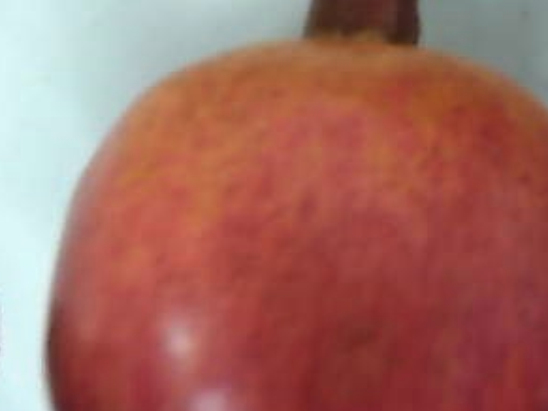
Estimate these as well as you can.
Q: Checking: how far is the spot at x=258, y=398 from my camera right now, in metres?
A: 0.086 metres
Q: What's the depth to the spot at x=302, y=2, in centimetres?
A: 14.6 centimetres
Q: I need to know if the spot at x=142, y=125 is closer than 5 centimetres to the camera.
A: no
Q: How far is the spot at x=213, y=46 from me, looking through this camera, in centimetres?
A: 15.1 centimetres
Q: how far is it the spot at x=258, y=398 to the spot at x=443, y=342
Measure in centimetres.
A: 1.9 centimetres
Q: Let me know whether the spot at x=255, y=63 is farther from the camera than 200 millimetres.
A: no
